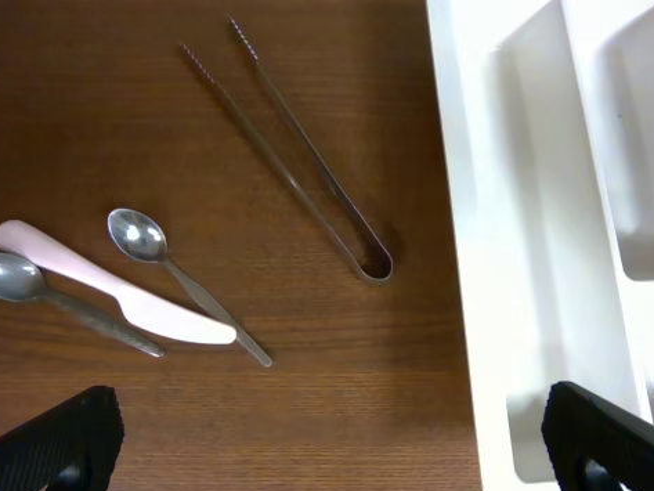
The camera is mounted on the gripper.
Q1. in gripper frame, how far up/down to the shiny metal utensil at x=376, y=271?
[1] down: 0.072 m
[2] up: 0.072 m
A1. [1]

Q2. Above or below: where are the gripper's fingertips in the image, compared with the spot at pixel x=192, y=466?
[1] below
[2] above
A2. [2]

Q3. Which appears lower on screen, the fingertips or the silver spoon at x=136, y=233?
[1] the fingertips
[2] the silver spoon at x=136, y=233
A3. [1]

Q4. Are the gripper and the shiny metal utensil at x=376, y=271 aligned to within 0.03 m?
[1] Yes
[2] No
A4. [2]

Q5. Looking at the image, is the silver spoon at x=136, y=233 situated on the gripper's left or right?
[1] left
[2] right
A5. [1]

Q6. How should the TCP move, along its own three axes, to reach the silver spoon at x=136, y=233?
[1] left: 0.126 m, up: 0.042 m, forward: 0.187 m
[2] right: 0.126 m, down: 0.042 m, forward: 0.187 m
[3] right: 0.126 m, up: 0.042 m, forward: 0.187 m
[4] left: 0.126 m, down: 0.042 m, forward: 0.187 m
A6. [4]

